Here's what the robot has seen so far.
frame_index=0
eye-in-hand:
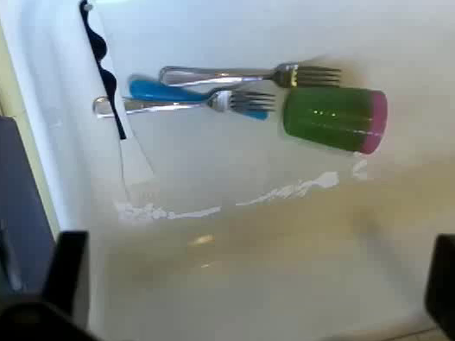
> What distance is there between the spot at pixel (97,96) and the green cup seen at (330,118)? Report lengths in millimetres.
233 mm
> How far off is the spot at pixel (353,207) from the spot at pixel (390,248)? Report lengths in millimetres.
61 mm
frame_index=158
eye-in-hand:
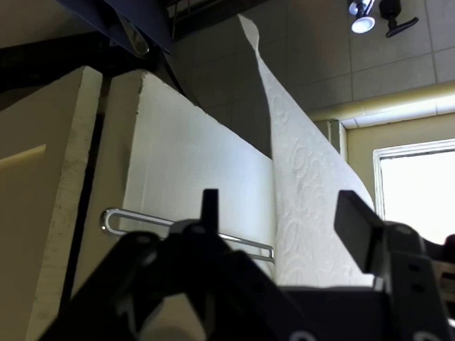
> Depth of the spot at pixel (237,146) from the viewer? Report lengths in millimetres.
464 mm
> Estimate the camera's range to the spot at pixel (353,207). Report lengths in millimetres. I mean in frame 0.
716 mm
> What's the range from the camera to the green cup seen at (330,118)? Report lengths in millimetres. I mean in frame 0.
655 mm
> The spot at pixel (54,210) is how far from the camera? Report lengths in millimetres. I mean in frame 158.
281 mm
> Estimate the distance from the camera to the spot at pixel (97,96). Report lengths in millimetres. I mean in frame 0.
620 mm
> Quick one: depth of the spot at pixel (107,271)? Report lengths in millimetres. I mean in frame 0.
642 mm
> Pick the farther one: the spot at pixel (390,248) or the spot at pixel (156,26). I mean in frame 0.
The spot at pixel (390,248)
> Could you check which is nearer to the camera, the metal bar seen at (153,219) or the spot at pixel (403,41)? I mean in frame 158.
The metal bar seen at (153,219)
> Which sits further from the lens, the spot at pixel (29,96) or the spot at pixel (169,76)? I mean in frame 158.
The spot at pixel (169,76)
